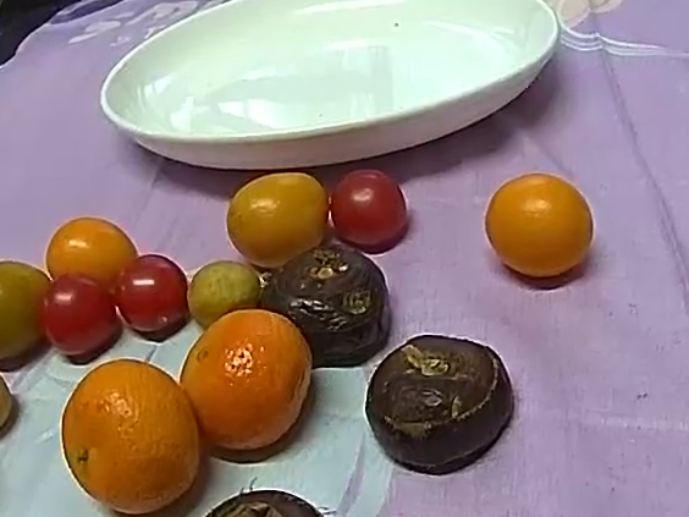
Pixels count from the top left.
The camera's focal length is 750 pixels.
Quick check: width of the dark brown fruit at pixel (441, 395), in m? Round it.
0.04

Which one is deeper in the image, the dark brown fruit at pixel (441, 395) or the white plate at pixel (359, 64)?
white plate

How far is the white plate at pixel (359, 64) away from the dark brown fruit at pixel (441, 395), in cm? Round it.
29

